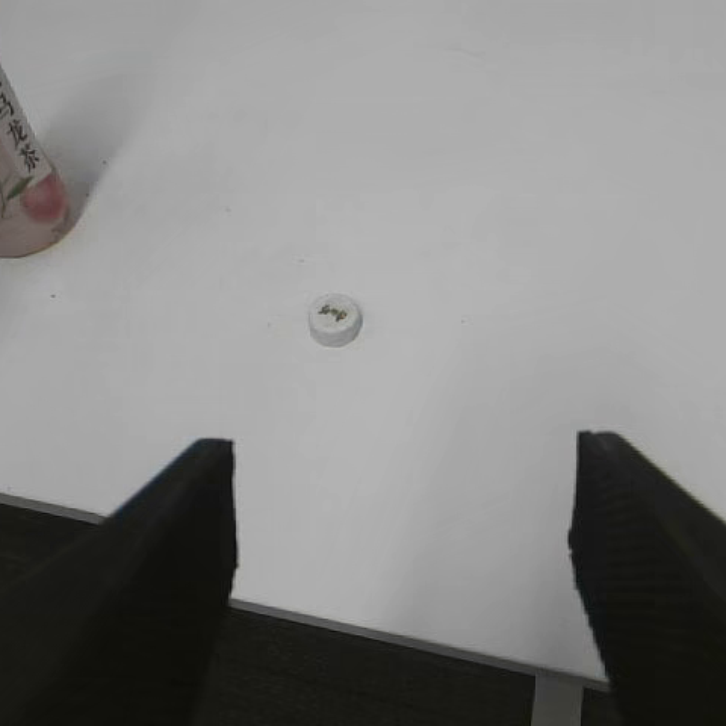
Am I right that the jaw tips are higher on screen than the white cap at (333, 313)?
No.

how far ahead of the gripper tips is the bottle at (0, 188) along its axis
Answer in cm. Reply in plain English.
Depth-wise, along the approach, the bottle at (0, 188) lies in front of the fingers by 31.6 centimeters.

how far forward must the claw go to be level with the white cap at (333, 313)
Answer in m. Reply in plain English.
The white cap at (333, 313) lies ahead of the gripper tips, along the gripper axis, by 0.284 meters.

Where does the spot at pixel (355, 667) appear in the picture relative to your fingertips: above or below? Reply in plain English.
The spot at pixel (355, 667) appears below the fingertips in the picture.

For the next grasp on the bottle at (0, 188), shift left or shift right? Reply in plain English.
Aligning the TCP with the bottle at (0, 188) requires a shift to the left.

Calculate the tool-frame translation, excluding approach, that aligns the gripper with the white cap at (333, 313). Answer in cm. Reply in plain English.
To center the white cap at (333, 313) on the tool axis, the gripper moves 3.8 centimeters to the left and 8.7 centimeters down.

